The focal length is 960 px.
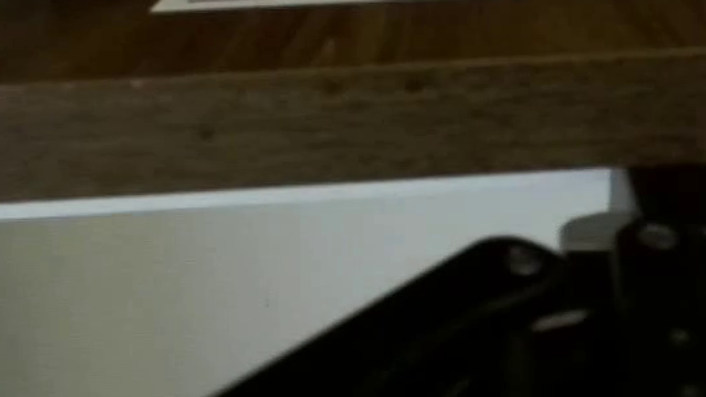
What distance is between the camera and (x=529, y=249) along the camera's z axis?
0.124 meters

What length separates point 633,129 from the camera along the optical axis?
14.4 cm

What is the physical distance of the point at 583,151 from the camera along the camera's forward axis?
0.481ft

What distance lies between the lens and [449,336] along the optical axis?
107 mm
